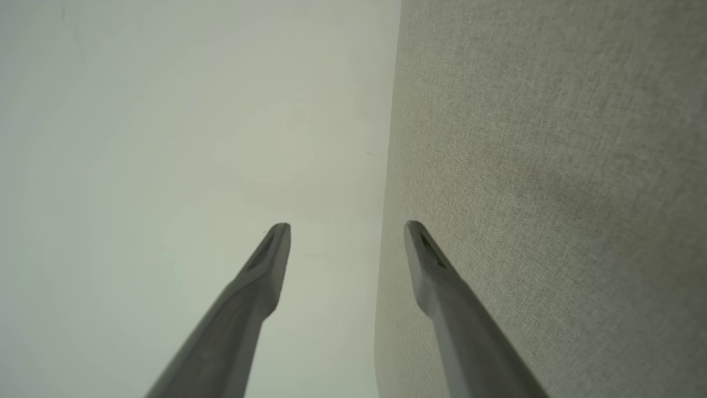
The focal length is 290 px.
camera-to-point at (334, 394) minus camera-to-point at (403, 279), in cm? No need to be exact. roughly 68 cm
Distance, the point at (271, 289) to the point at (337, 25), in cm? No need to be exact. roughly 55 cm
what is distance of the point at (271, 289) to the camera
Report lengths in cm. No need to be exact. roughly 9 cm
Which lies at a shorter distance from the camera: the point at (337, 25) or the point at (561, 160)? the point at (561, 160)
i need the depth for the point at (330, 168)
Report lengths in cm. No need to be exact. roughly 63 cm
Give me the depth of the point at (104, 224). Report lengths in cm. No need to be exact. roughly 61 cm
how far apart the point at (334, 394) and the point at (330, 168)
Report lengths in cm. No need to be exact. roughly 90 cm
